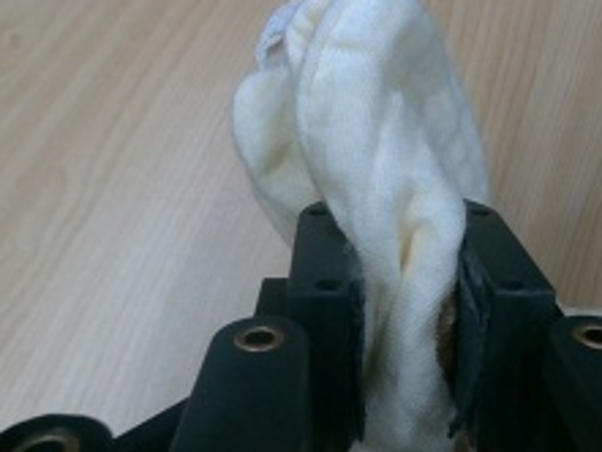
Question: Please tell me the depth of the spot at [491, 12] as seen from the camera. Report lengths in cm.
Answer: 29.3 cm

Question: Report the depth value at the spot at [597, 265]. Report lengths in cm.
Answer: 22.6 cm

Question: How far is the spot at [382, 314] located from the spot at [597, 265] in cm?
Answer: 17.0 cm

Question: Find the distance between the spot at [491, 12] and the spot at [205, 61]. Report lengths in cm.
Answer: 14.3 cm

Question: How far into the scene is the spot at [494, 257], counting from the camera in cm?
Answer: 8.6 cm

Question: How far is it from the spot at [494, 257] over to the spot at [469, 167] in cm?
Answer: 3.6 cm

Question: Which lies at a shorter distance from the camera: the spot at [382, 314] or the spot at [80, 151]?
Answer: the spot at [382, 314]

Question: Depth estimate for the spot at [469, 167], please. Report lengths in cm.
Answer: 11.7 cm

